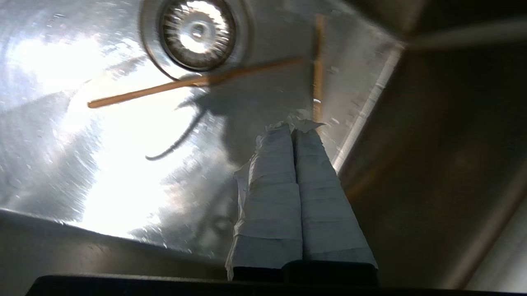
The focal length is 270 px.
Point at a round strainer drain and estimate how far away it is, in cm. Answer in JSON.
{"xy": [198, 28], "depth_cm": 29.4}
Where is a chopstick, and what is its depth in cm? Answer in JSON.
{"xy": [213, 79], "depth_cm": 30.8}
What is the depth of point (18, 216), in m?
0.288
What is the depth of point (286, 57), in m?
0.320
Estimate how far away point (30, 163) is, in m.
0.282
